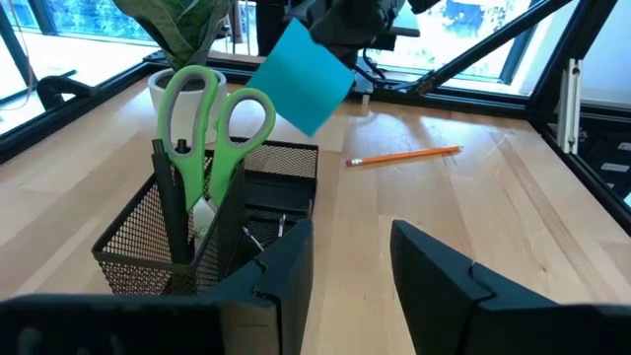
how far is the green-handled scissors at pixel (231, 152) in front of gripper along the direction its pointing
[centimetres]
12.4 cm
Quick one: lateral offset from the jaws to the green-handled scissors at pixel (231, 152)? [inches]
Left 2.9 in
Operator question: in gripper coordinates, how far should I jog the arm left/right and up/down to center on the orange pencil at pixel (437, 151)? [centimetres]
Right 16.1 cm, down 6.3 cm
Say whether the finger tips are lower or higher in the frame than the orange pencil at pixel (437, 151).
Lower
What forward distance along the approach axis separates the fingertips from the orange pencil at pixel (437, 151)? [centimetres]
35.5 cm
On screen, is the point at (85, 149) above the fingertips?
Yes
